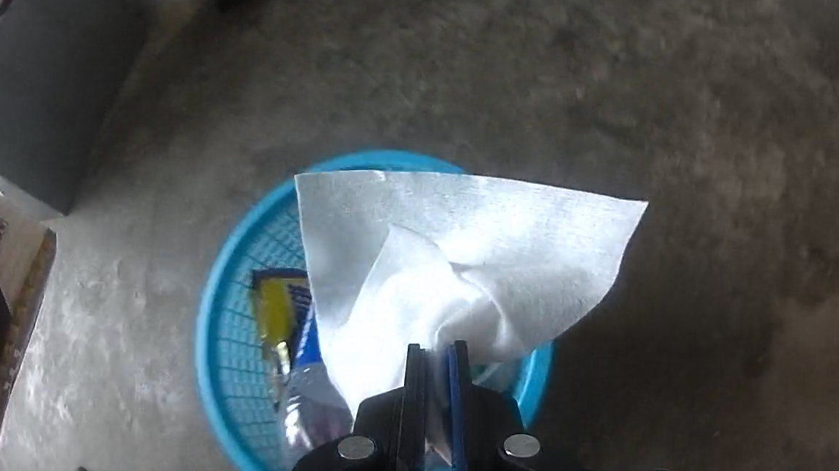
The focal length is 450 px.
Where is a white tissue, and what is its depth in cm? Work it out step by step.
Location: (470, 245)
Edge pixels: (314, 293), (620, 265)
Size in the image = sqrt((620 - 314)^2 + (293 - 265)^2) = 307 px
Physical size: about 11.0 cm
Distance from the camera = focal length * physical size / size in the image = 450 * 11.0 / 307 = 16.1 cm
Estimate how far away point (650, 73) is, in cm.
53.8
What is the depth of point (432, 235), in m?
0.16
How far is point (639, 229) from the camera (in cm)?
46.7
